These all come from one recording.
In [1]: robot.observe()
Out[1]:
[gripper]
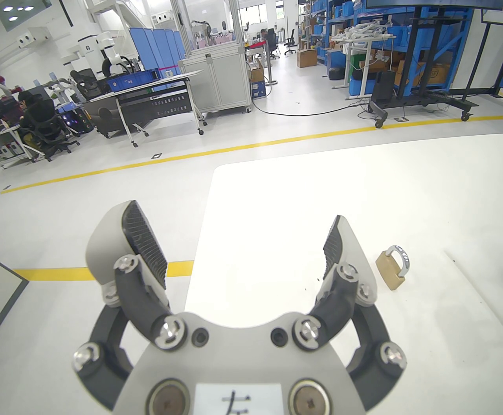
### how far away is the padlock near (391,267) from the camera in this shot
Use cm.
24 cm

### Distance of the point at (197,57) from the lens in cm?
272 cm

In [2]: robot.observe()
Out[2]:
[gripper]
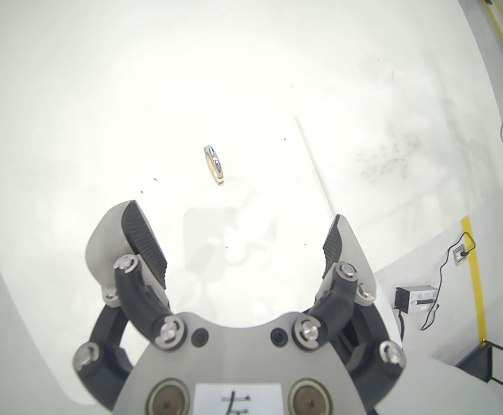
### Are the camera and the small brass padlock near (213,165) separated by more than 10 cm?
yes

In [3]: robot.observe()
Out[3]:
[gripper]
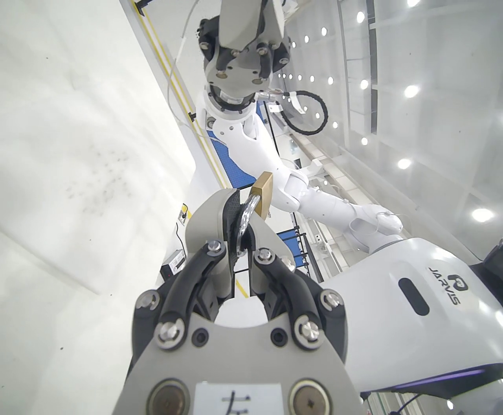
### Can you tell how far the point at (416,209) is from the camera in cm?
615 cm

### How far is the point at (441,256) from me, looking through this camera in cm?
35 cm

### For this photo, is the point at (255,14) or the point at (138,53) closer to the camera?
the point at (255,14)

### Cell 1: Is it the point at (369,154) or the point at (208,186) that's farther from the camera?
the point at (208,186)

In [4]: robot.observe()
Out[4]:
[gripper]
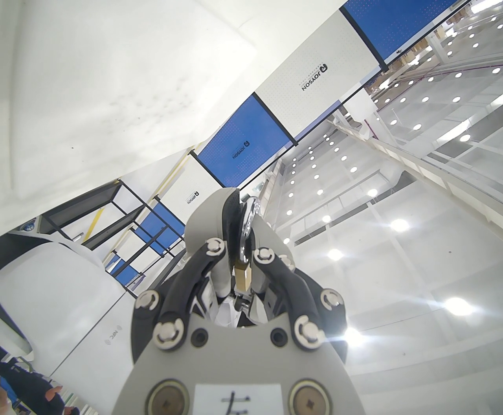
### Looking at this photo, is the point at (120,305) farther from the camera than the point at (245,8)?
yes

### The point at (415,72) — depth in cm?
1020 cm

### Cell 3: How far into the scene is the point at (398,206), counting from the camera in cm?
652 cm

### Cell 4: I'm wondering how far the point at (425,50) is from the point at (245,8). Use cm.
1656 cm

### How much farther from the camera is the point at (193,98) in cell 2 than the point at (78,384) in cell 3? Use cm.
8 cm

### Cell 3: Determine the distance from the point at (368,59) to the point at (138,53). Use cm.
841 cm

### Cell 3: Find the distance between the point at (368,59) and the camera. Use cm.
593 cm

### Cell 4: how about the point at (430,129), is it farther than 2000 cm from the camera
no

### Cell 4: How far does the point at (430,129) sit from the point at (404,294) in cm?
789 cm

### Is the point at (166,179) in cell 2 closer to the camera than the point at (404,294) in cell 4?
yes

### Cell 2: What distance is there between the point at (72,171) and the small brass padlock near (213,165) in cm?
18 cm

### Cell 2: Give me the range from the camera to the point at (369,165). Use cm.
30 cm

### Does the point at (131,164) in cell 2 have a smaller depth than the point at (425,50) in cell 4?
yes

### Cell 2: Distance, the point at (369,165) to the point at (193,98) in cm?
29 cm

